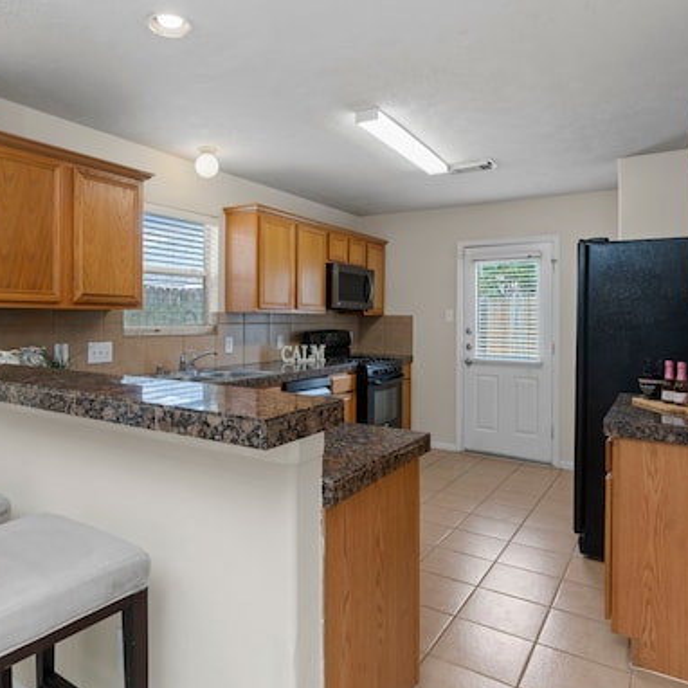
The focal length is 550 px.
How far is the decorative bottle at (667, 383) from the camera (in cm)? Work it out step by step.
Edges: (670, 359), (666, 401)
Actual span ~ 19.6 cm
Apparent span = sqrt((670 - 666)**2 + (401 - 359)**2) = 42 px
Depth = focal length * actual span / apparent span = 550 * 19.6 / 42 = 256.7 cm
